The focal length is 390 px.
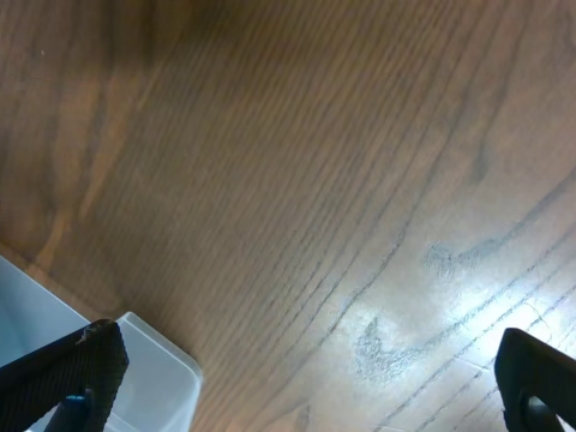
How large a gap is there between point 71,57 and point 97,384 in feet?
0.634

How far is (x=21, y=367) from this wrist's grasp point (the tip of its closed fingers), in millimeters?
57

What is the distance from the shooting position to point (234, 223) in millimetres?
229

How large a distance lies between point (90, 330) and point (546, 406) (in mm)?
96

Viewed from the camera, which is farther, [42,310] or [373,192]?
[42,310]

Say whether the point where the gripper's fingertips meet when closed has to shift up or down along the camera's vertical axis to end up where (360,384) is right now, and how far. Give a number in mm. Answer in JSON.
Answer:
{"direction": "down", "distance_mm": 73}

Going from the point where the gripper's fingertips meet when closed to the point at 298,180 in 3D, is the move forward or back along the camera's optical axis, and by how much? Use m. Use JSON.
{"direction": "forward", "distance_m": 0.124}

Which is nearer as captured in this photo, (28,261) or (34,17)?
(34,17)

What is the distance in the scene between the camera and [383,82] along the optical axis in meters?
0.202

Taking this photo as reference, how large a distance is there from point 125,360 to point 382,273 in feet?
0.521

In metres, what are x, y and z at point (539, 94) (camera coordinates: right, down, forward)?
(0.131, -0.064, 0.196)

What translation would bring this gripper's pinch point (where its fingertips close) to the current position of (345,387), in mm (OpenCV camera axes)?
(33, 75, 153)

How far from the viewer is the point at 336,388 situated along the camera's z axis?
0.249m

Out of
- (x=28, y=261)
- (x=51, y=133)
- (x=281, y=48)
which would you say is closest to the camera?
(x=281, y=48)

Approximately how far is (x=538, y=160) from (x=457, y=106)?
0.053m

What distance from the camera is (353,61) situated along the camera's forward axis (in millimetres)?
201

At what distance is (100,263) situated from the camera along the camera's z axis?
9.59 inches

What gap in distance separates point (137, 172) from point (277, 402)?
0.170 m

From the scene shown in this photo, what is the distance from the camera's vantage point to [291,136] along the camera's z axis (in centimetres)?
21.4

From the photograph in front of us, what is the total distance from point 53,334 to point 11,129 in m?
0.129

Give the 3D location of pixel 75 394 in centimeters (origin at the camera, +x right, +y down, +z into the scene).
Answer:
(-4.4, 3.7, 8.3)

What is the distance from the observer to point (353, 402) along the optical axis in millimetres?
250

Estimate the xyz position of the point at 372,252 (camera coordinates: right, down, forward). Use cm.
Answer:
(5.0, 2.1, 22.5)

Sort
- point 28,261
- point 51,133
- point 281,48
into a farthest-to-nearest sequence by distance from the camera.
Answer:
point 28,261 → point 51,133 → point 281,48

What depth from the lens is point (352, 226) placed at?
0.729 feet

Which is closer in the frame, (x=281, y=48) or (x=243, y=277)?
(x=281, y=48)

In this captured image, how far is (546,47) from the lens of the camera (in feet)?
0.623
